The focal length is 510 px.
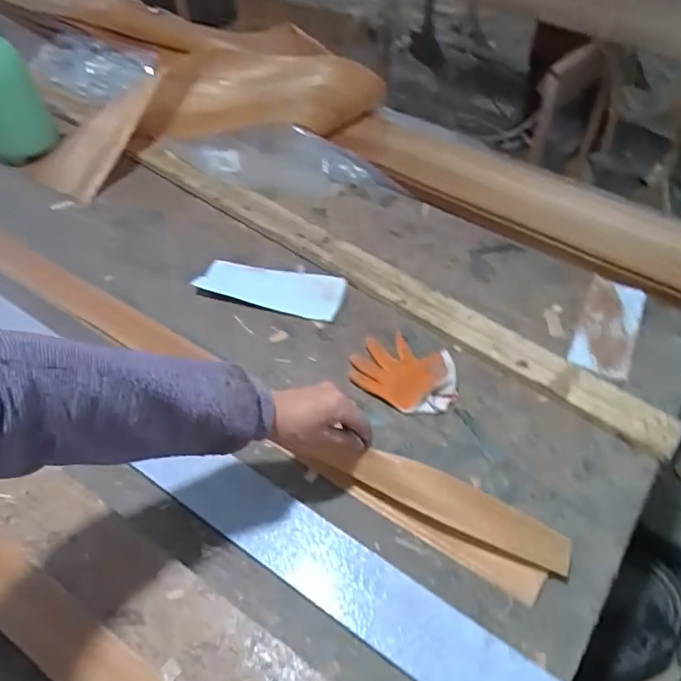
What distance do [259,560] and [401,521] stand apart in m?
0.16

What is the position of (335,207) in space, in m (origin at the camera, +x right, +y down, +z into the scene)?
(0.000, -0.267, 1.109)

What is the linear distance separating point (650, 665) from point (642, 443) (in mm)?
331

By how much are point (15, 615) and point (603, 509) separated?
64.8 centimetres

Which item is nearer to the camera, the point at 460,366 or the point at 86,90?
the point at 460,366

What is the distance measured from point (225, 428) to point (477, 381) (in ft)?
1.31

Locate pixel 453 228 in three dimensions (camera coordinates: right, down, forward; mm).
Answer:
(234, -220, 1032)

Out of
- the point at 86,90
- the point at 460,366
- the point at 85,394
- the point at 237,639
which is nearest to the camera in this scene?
the point at 85,394

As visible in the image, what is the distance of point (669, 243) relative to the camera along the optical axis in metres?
0.99

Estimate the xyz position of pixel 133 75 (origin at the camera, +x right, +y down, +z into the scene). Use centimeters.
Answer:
(-50.3, -65.5, 148.1)

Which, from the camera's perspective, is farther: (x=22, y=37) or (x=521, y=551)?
(x=22, y=37)

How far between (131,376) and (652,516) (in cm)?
105.4

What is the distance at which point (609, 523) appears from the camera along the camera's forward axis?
0.56 metres

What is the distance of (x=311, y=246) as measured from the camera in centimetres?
96.6

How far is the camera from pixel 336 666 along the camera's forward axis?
0.47 meters

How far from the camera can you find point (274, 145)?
122.6 centimetres

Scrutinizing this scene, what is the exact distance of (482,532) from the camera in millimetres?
533

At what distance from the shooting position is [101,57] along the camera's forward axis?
1.56 m

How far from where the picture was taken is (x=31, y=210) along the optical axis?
1.15m

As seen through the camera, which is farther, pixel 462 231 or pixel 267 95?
pixel 267 95

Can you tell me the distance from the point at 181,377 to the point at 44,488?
11.28 inches

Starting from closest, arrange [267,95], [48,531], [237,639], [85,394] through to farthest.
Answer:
[85,394], [237,639], [48,531], [267,95]

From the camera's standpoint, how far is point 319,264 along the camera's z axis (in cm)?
94.6
